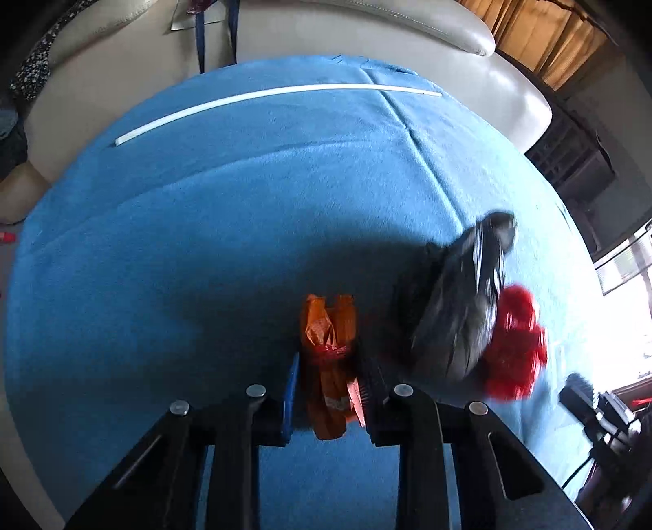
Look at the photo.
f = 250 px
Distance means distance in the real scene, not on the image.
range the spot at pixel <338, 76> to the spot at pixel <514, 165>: 0.347 m.
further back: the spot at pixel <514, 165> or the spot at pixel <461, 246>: The spot at pixel <514, 165>.
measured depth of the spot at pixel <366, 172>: 0.199 m.
